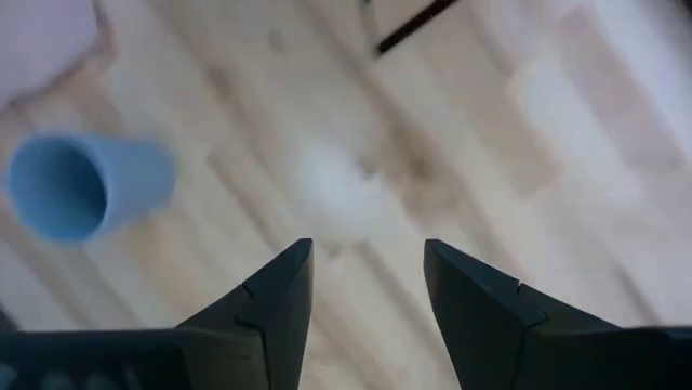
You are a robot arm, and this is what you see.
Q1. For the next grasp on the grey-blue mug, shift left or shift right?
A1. Left

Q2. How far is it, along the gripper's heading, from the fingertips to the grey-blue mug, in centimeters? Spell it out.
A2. Twenty centimetres

